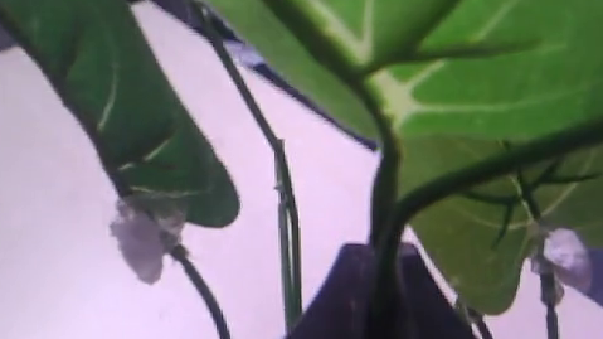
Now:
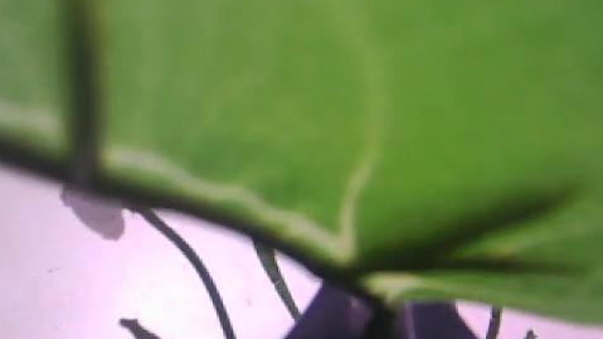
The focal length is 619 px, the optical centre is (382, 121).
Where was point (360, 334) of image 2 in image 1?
on the gripper
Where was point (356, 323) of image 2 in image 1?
on the gripper
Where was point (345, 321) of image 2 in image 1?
on the gripper
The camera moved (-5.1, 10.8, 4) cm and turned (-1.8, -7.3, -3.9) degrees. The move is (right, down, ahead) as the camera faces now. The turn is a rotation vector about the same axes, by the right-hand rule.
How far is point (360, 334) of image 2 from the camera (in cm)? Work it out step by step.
Same point in image 1: it moves with the camera, so can't triangulate
Estimated depth: about 8.4 cm
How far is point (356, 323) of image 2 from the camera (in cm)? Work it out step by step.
Same point in image 1: it moves with the camera, so can't triangulate
Estimated depth: about 8.7 cm
